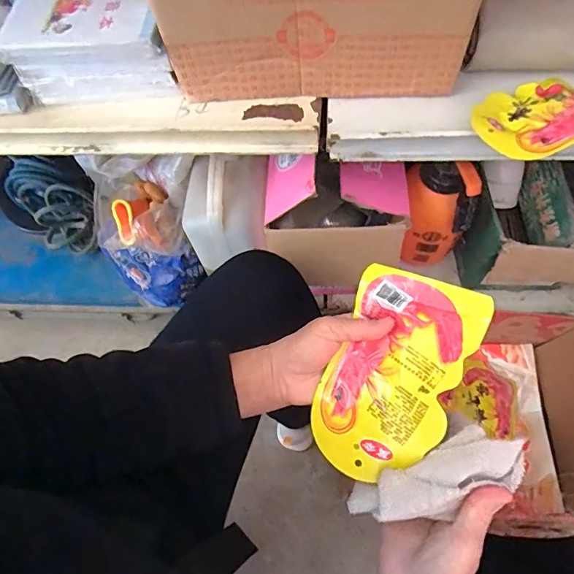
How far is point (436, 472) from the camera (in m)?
0.315
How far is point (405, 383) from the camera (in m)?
0.342
